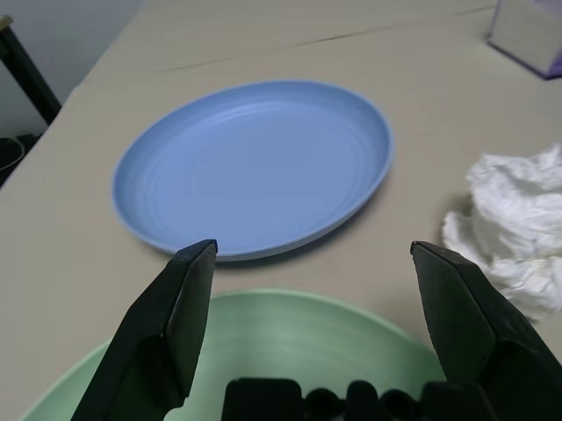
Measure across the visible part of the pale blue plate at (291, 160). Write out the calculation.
Real span ≈ 18.2 cm
Endpoints: (116, 207), (391, 134)
Span in the image = √((391 - 116)² + (207 - 134)²) = 285 px
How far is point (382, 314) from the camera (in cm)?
16.3
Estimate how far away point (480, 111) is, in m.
0.265
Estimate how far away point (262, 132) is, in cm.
28.5
